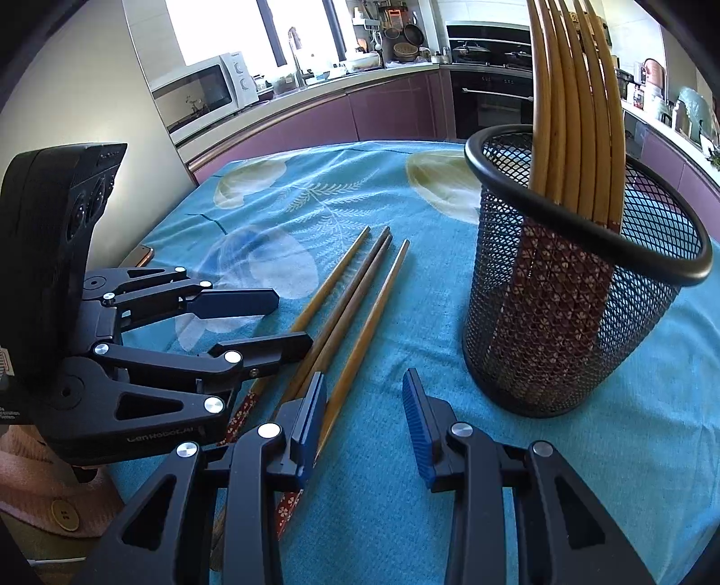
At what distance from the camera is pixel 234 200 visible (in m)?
0.317

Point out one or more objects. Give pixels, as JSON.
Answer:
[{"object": "black mesh holder", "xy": [563, 315]}]

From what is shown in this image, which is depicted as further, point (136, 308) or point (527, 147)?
point (136, 308)

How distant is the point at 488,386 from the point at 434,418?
0.142ft

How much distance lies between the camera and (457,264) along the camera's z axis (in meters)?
0.168

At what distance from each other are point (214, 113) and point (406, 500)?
102.6 centimetres

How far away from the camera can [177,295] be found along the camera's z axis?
0.133 m

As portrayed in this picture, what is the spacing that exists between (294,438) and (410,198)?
214mm

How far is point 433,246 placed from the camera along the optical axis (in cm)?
18.4

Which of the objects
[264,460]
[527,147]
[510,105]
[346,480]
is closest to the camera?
[264,460]

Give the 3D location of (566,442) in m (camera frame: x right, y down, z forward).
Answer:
(0.092, 0.059, 0.089)

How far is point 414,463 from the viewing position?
4.06 inches

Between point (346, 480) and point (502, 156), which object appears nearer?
point (502, 156)

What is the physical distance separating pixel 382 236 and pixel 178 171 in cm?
48.7

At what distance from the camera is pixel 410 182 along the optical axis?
0.796 feet

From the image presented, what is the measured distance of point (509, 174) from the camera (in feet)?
0.292

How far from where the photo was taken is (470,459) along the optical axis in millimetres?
64

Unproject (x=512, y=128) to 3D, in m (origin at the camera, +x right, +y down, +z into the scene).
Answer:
(0.058, -0.071, 0.078)
